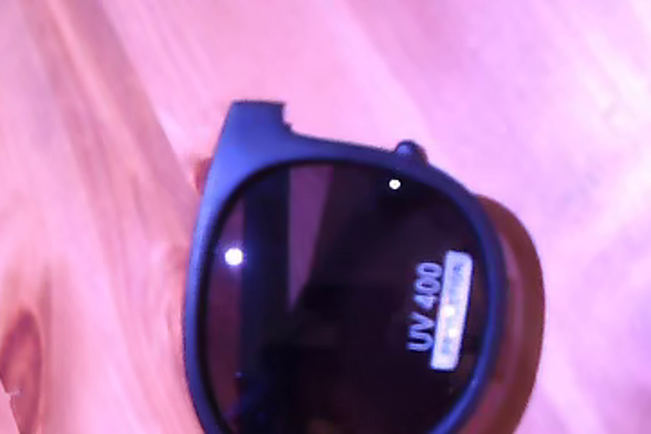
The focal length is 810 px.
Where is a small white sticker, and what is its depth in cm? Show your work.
Position in the image: (457, 267)
Endpoints: (444, 370), (460, 253)
Apparent span = √((460 - 444)² + (370 - 253)²) = 118 px
True span ≈ 1.8 cm
Depth = focal length × true span / apparent span = 810 × 1.8 / 118 = 12.4 cm
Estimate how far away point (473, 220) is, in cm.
12.5
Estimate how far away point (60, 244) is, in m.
0.221
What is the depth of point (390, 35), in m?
0.154
